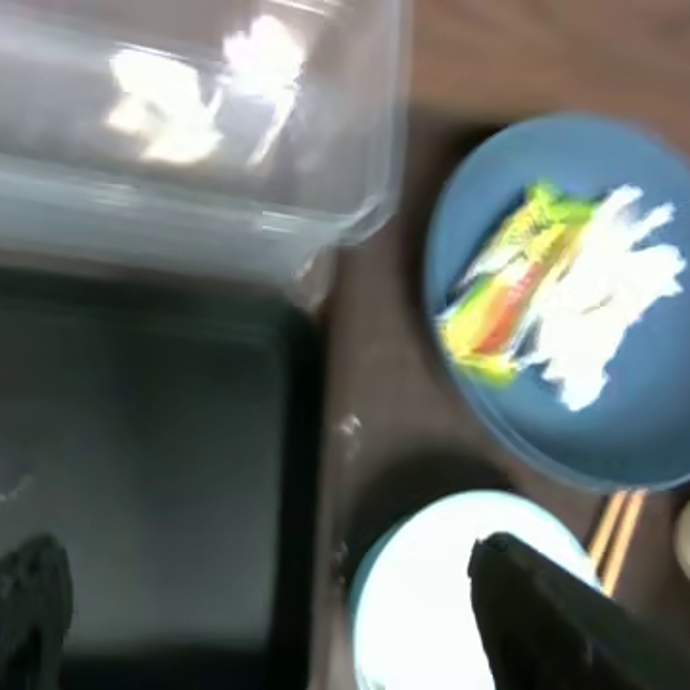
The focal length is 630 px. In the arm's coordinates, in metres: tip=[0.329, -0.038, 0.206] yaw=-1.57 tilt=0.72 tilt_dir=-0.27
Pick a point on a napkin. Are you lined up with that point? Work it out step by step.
Napkin: pixel (616, 288)
Where the gripper would land if it went straight down: (159, 517)
Gap right in the picture: about 0.240 m
Gap up in the picture: about 0.123 m
Picture right, in the arm's axes = (cos(yaw), sin(yaw)) = (cos(-1.57), sin(-1.57)) = (0.001, -1.000)
Picture up, in the arm's axes = (-sin(yaw), cos(yaw)) = (1.000, 0.001)
Move = gap right * picture right + gap up * picture up = 0.240 * (0.001, -1.000) + 0.123 * (1.000, 0.001) = (0.123, -0.240) m
New position = tip + move = (0.329, -0.038) + (0.123, -0.240) = (0.452, -0.278) m
Distance to move = sqrt(0.123^2 + (-0.240)^2) = 0.270 m
Lined up (within 0.02 m)? 0.270 >= 0.02, so no
